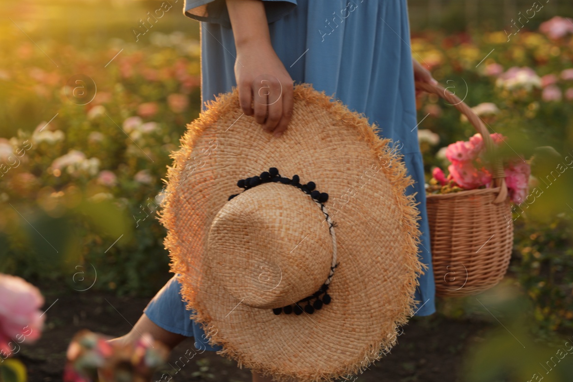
In this image, the depth of the hat band is roughly 120 centimeters.
Of the wicker basket and the straw hat, the camera is farther from the wicker basket.
The real-world length of the wicker basket comes to approximately 33 centimeters.
The straw hat is approximately 43 centimeters in width.
The span of the hat crown from edge to edge is 18 centimeters.
